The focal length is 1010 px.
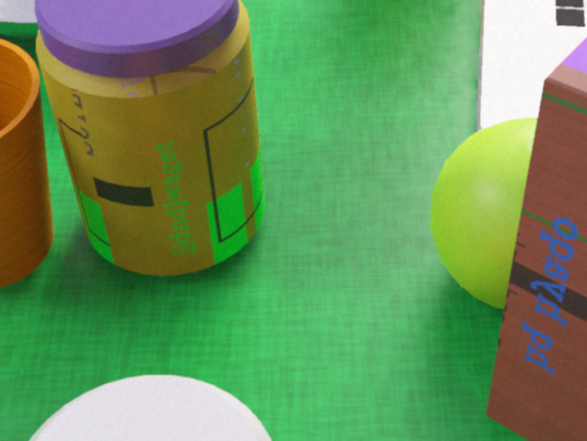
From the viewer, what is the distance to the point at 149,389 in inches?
11.27

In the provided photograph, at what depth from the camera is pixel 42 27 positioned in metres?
0.387

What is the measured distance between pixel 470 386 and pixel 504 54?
0.694 ft

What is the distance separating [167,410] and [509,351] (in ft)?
0.471

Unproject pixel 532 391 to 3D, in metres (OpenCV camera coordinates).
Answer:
(0.088, 0.063, 0.374)

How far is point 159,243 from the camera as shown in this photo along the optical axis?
0.440 metres

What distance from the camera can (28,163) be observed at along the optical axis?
425mm

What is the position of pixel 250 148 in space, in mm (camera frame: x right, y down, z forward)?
(-18, -31, 439)

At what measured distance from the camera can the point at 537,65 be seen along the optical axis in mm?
541

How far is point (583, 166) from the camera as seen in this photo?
0.963ft

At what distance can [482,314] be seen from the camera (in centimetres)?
44.0

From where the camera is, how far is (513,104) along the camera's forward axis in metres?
0.519

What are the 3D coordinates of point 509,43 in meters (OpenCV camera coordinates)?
(0.118, -0.097, 0.556)

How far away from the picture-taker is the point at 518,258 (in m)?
0.335
